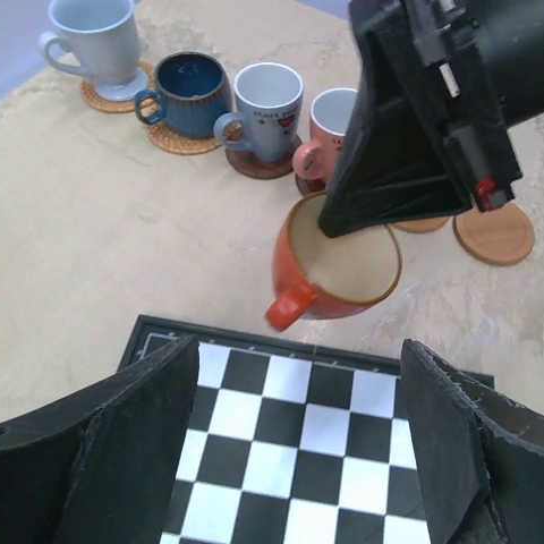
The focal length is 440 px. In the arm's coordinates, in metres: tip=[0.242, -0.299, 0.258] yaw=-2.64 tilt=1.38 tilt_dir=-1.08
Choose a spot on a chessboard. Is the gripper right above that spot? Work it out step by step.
Chessboard: at (297, 453)
Where the gripper would land: (298, 456)
Error right in the image: about -0.001 m
Error up in the image: about 0.002 m
Image right, in the arm's axes = (cos(yaw), sin(yaw)) = (cos(-2.64), sin(-2.64)) = (-0.877, -0.481)
Image up, in the arm's axes = (-sin(yaw), cos(yaw)) = (0.481, -0.877)
Move = error right * image right + error up * image up = -0.001 * (-0.877, -0.481) + 0.002 * (0.481, -0.877) = (0.002, -0.001) m
Target = tip + move = (0.242, -0.299) + (0.002, -0.001) = (0.244, -0.300) m
Length of the move = sqrt(0.002^2 + (-0.001)^2) = 0.002 m
Lined up (within 0.02 m)? 0.002 < 0.02, so yes
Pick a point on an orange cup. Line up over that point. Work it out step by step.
Orange cup: at (353, 261)
Where the gripper would land: (298, 456)
Error right in the image: about 0.029 m
Error up in the image: about 0.079 m
Image right, in the arm's axes = (cos(yaw), sin(yaw)) = (cos(-2.64), sin(-2.64)) = (-0.877, -0.481)
Image up, in the arm's axes = (-sin(yaw), cos(yaw)) = (0.481, -0.877)
Move = error right * image right + error up * image up = 0.029 * (-0.877, -0.481) + 0.079 * (0.481, -0.877) = (0.013, -0.083) m
Target = tip + move = (0.242, -0.299) + (0.013, -0.083) = (0.255, -0.382) m
Length of the move = sqrt(0.013^2 + (-0.083)^2) = 0.084 m
Lined up before moving (within 0.02 m)? 0.084 >= 0.02, so no
